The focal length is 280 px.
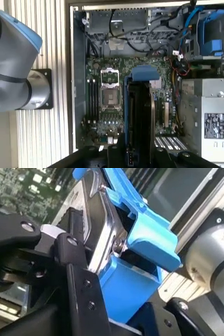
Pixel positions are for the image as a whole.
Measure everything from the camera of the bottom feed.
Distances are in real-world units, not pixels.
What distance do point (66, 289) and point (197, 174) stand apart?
32.6 centimetres

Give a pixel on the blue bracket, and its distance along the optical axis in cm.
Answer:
(139, 224), 12.1 cm

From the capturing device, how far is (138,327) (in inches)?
4.20

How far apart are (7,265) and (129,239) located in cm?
4.9

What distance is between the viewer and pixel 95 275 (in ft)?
0.317

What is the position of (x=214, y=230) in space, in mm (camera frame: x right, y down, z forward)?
(187, -40, 525)

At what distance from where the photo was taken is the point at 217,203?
0.537 meters

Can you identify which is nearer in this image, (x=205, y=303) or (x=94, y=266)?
(x=94, y=266)

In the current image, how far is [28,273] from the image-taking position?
106 mm

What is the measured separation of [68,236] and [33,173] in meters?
0.384

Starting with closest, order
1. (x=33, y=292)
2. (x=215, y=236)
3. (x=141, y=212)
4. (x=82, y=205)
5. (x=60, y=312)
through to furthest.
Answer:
(x=60, y=312) < (x=33, y=292) < (x=141, y=212) < (x=82, y=205) < (x=215, y=236)

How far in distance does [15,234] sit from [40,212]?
412 millimetres

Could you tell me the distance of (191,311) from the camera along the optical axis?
0.406ft

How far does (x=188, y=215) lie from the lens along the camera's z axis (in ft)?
1.236

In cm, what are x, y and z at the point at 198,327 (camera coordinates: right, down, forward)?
(3.5, 3.1, 11.6)

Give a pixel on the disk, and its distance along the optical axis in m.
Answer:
[101, 213], 0.132 m

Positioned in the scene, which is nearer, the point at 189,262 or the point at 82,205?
the point at 82,205

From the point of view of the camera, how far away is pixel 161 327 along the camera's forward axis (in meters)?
0.096

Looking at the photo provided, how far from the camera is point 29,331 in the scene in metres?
0.073
